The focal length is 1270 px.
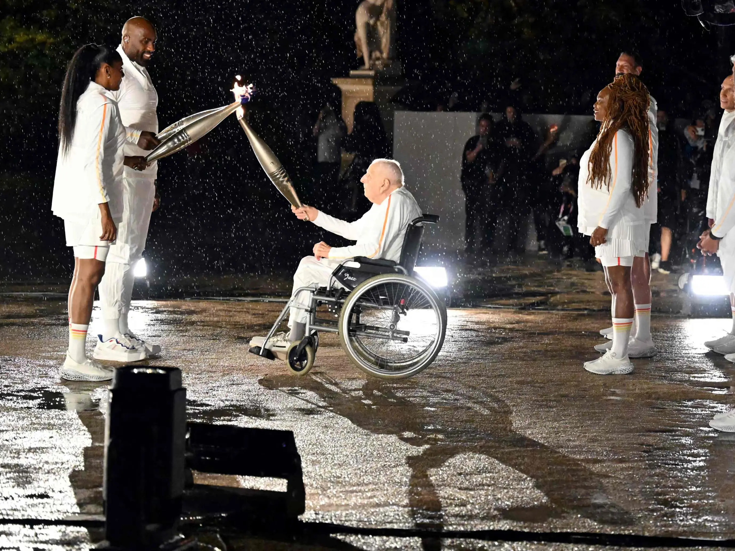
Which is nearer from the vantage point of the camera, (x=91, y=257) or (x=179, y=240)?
(x=91, y=257)

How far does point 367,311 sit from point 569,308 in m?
2.84

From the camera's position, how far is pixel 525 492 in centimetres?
544

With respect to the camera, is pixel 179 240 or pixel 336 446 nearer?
pixel 336 446

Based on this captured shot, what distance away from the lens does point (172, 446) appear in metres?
4.49

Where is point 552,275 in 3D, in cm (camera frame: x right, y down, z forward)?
(222, 0, 1524)

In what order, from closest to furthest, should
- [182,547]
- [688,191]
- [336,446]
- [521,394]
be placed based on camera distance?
[182,547] → [336,446] → [521,394] → [688,191]

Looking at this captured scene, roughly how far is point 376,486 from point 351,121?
15231 millimetres

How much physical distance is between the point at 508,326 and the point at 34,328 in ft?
12.6

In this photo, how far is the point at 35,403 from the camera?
706cm

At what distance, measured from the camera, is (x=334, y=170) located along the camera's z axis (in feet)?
65.4

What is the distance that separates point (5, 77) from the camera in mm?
26048

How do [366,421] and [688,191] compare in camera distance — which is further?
[688,191]

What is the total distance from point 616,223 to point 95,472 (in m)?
4.12

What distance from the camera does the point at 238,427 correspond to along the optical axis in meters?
5.26

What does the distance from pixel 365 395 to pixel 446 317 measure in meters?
0.78

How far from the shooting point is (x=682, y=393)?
7769 millimetres

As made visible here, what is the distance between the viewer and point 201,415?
6906 mm

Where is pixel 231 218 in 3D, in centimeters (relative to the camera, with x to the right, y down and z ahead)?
(-248, -104, 2303)

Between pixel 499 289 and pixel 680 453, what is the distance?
297 inches

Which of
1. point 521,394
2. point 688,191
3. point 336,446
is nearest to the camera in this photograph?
point 336,446

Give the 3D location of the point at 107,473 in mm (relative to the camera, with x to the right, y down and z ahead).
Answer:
(-911, 694, 4442)

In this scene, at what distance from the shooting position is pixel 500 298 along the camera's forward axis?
12.9 m
